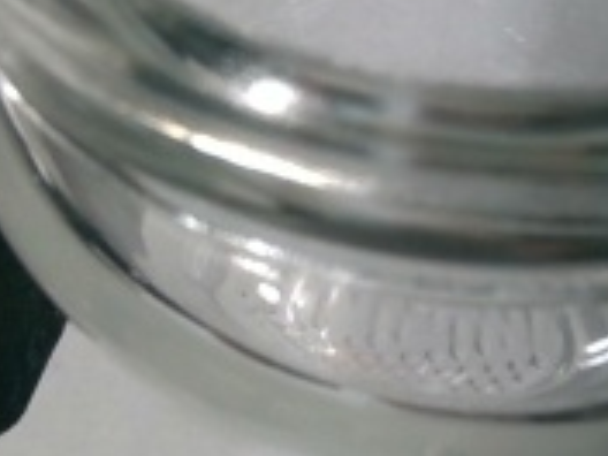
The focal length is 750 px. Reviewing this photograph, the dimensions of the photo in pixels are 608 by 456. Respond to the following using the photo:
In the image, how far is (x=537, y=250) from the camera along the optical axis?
7.4 cm

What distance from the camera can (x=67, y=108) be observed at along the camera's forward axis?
3.31 inches

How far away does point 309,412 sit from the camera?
0.236 ft

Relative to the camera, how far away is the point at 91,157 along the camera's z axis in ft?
0.273

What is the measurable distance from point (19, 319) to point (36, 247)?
11 mm

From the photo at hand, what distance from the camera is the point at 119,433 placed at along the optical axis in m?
0.222

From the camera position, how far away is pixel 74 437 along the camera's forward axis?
22.2 centimetres

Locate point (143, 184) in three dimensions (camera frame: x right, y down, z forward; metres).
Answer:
(-0.017, -0.005, 0.082)

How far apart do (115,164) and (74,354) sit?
164 millimetres

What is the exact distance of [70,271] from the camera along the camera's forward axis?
8.0 cm

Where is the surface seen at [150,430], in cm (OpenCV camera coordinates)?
(-4.3, 5.7, 22.3)

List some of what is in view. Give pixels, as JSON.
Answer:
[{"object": "jar", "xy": [447, 91]}]

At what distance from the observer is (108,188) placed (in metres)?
0.083
